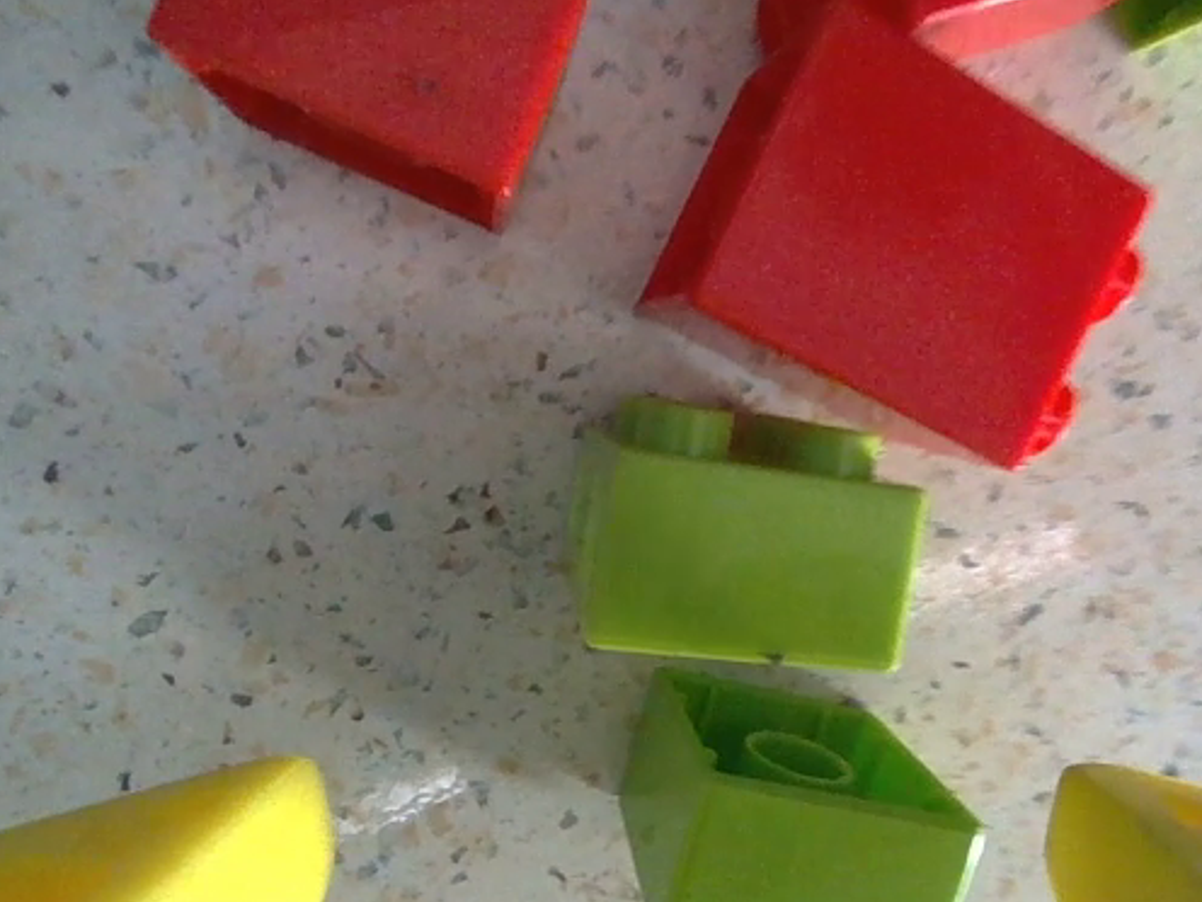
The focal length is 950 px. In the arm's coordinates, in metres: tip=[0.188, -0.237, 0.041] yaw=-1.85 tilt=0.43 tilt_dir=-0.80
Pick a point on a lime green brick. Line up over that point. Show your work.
Lime green brick: at (796, 830)
Spot straight below the gripper: (685, 808)
Offset right in the picture ~ 0.011 m
Offset up in the picture ~ -0.003 m
Picture right, in the arm's axes = (cos(yaw), sin(yaw)) = (cos(-1.85), sin(-1.85)) = (-0.276, -0.961)
Picture up, in the arm's axes = (-sin(yaw), cos(yaw)) = (0.961, -0.276)
Move = offset right * picture right + offset up * picture up = 0.011 * (-0.276, -0.961) + (-0.003) * (0.961, -0.276) = (-0.006, -0.010) m
Target = tip + move = (0.188, -0.237) + (-0.006, -0.010) = (0.182, -0.247) m
Length of the move = sqrt((-0.006)**2 + (-0.010)**2) = 0.012 m
Lined up to begin with (within 0.02 m)? 0.012 < 0.02, so yes
